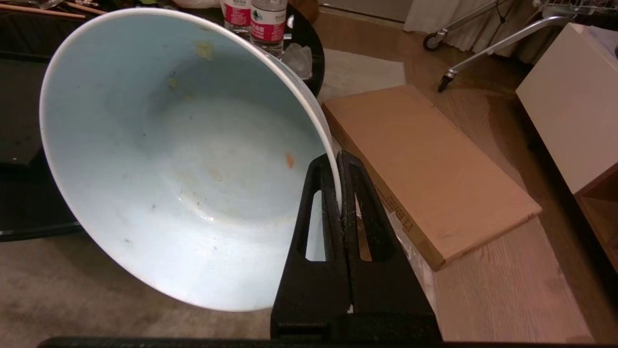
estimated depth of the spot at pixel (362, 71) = 1.44 m
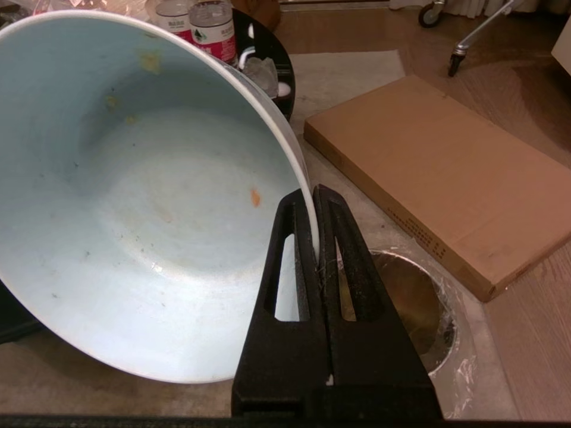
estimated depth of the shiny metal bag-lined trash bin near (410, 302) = 0.60 m
